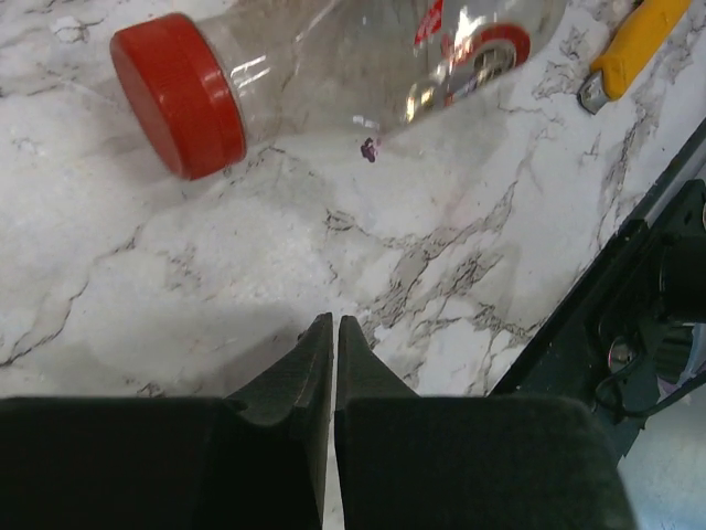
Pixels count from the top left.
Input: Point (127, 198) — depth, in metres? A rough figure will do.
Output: 0.13 m.
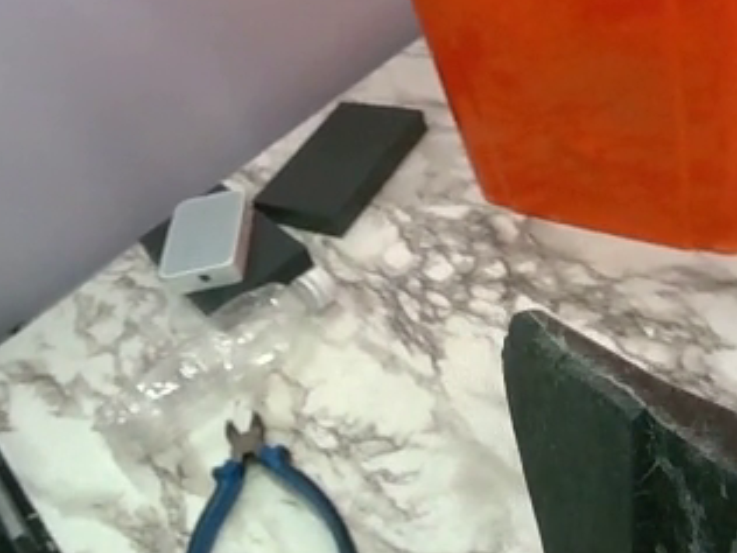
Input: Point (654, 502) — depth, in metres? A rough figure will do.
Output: 0.10 m.
